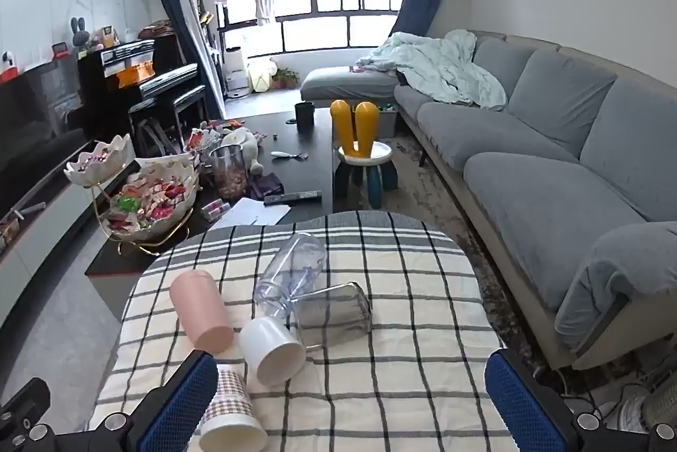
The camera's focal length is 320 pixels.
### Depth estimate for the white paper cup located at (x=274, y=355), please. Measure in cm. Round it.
approximately 34cm

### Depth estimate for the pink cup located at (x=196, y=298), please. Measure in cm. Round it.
approximately 40cm

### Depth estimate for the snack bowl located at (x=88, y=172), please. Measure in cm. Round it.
approximately 53cm

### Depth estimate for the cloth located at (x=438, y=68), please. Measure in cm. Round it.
approximately 195cm

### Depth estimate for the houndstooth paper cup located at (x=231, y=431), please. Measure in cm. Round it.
approximately 28cm

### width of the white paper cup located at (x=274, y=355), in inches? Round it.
approximately 3in

